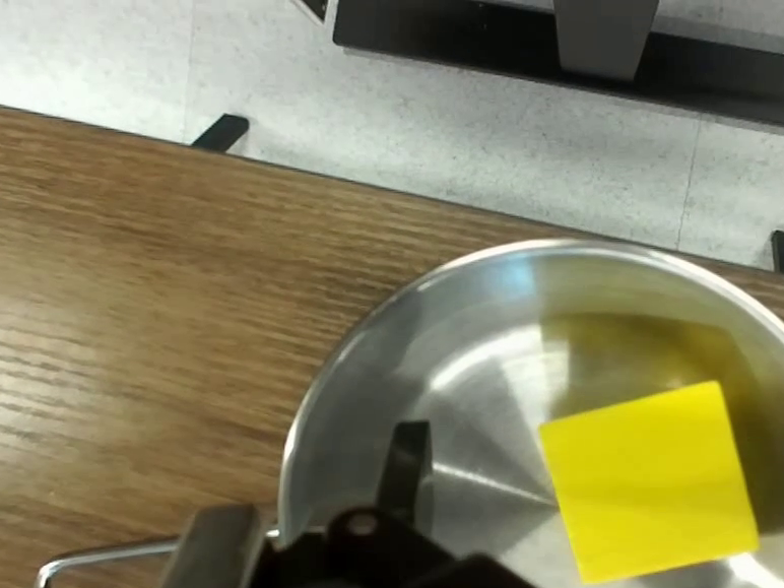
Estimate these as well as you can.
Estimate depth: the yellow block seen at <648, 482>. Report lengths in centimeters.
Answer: 16.9 centimeters
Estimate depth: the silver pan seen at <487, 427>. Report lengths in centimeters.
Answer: 19.1 centimeters
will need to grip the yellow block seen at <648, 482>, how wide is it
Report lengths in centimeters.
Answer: 4.3 centimeters
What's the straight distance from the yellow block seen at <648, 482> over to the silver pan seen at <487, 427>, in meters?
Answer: 0.044 meters
